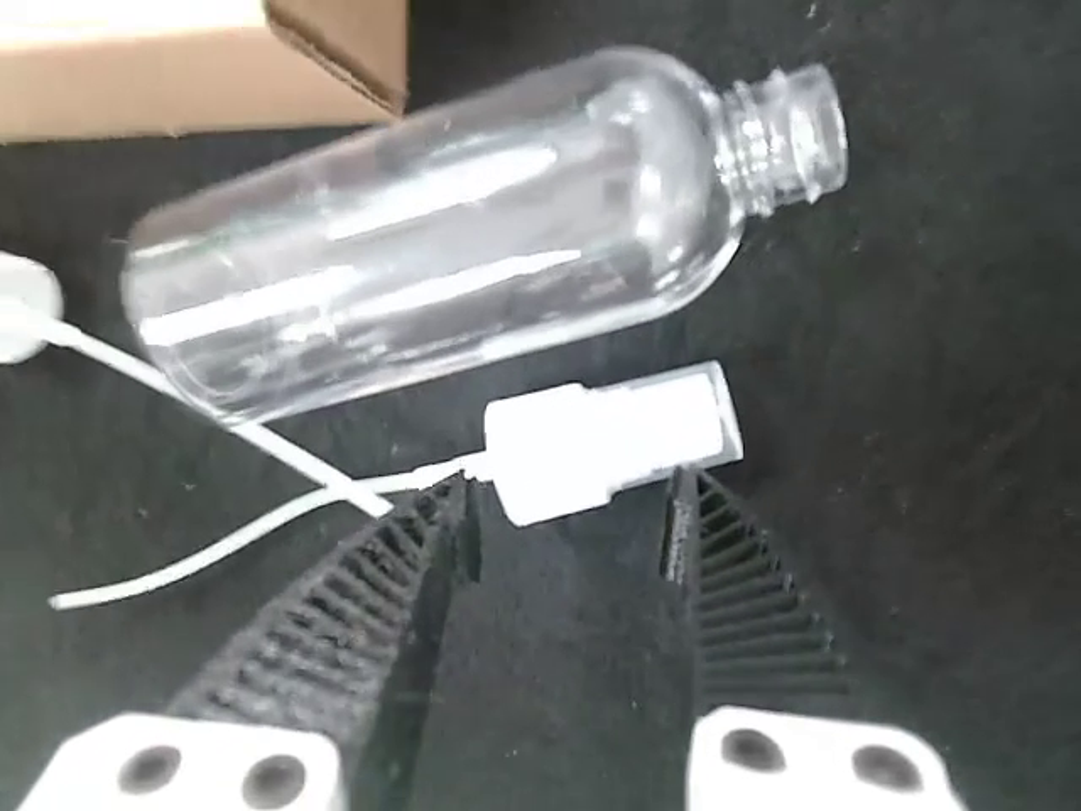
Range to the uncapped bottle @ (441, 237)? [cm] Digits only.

12.0

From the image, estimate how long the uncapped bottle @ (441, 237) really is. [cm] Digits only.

11.3

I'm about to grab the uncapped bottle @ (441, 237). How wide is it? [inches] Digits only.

1.6

